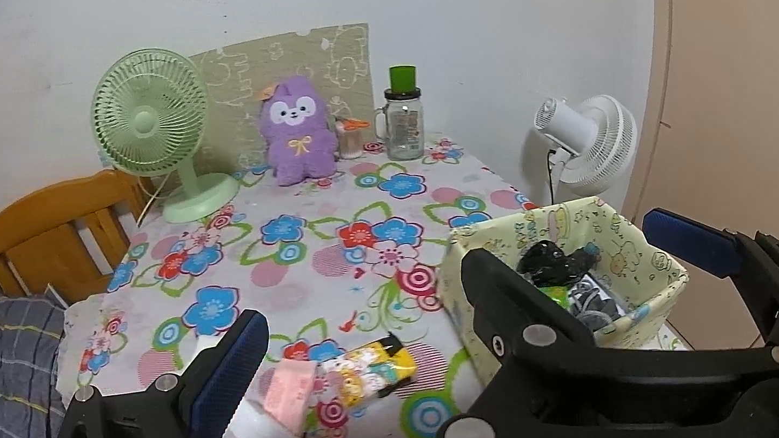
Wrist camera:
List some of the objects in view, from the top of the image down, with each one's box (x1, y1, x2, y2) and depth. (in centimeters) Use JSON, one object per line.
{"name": "green fan", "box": [91, 49, 239, 223], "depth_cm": 37.5}
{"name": "purple plush toy", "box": [259, 76, 337, 186], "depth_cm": 58.7}
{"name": "glass jar", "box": [375, 88, 424, 161], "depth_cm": 63.8}
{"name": "white fan", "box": [534, 95, 638, 196], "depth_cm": 71.3}
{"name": "yellow snack package", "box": [320, 334, 417, 408], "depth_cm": 26.4}

